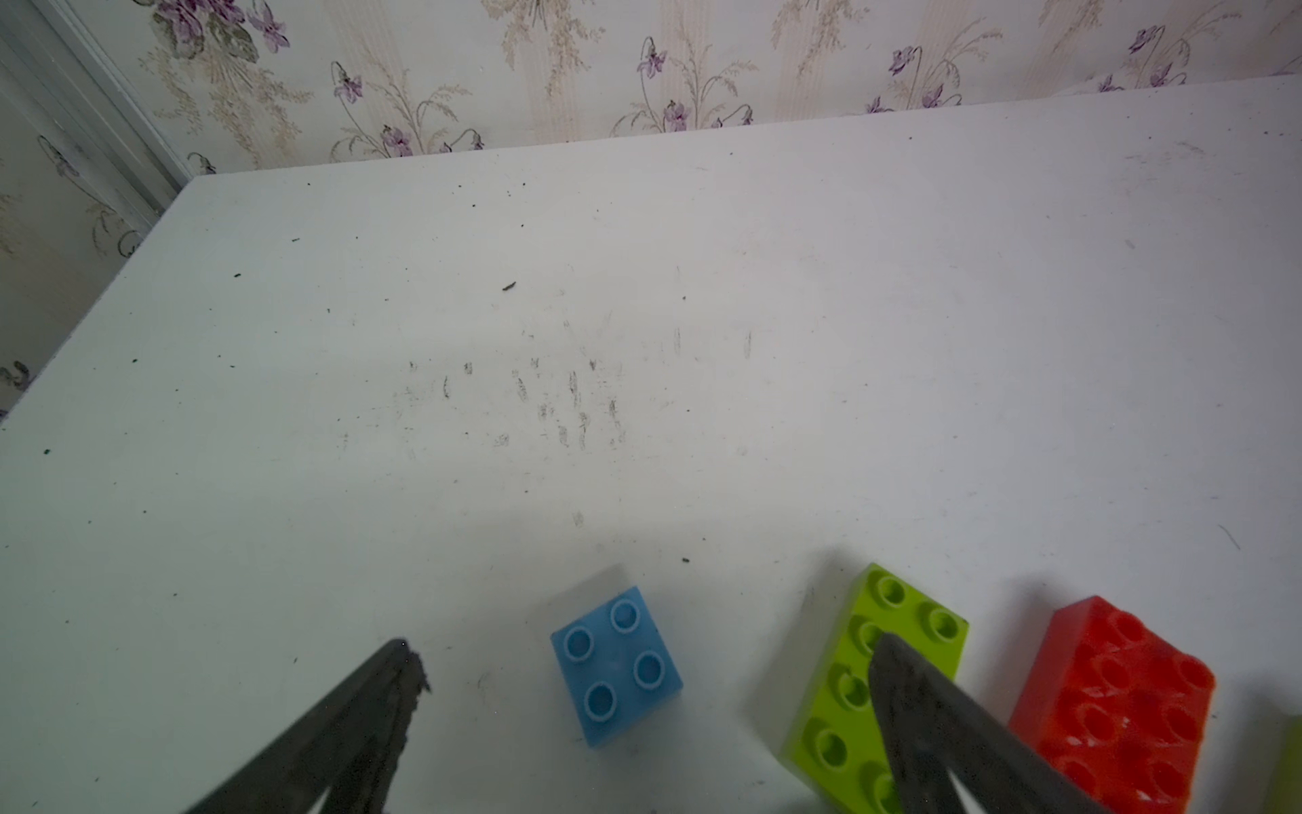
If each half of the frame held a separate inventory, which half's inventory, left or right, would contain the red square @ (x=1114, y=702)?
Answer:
right
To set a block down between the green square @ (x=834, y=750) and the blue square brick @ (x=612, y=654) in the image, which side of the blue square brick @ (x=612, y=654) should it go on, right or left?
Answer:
right
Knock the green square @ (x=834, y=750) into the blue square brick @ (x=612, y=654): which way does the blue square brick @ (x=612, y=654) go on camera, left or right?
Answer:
left
